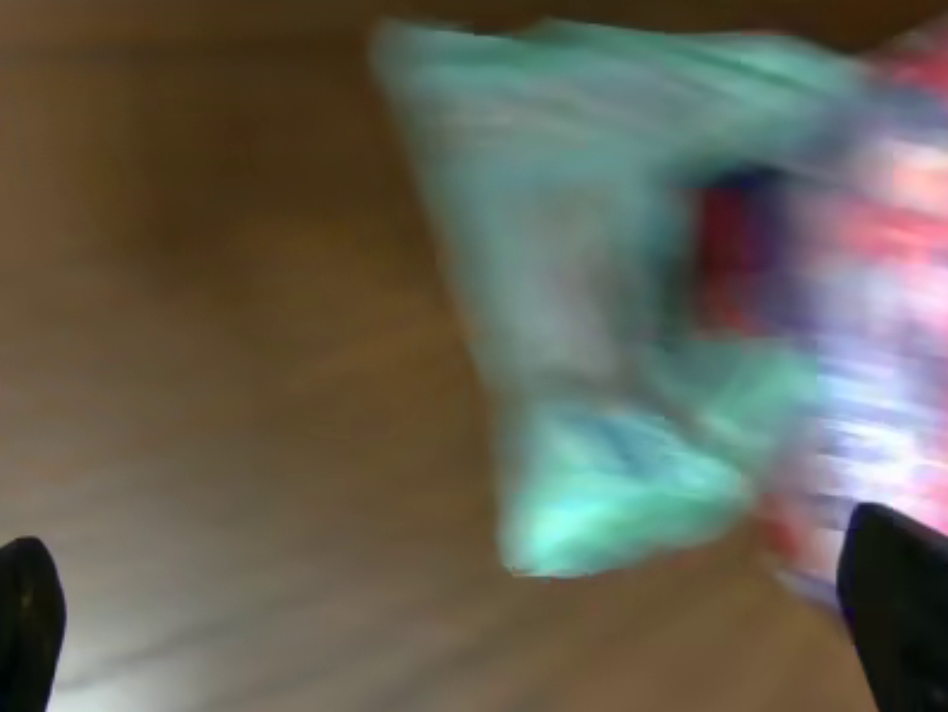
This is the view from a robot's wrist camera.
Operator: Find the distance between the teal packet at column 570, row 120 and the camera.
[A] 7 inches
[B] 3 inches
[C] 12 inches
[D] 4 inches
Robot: [A] 7 inches
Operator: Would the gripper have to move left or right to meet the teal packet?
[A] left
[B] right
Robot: [B] right
